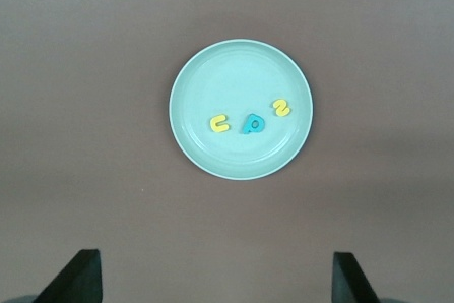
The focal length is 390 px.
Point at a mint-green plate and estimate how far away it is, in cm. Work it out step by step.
Location: (236, 77)
Edges: (170, 109), (312, 109)
Apparent size = 312 - 170 = 142 px
Actual size ~ 19.8 cm
Depth = focal length * actual size / apparent size = 390 * 19.8 / 142 = 54.4 cm
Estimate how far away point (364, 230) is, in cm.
60.6
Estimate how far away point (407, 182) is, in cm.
59.2
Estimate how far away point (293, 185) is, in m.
0.592
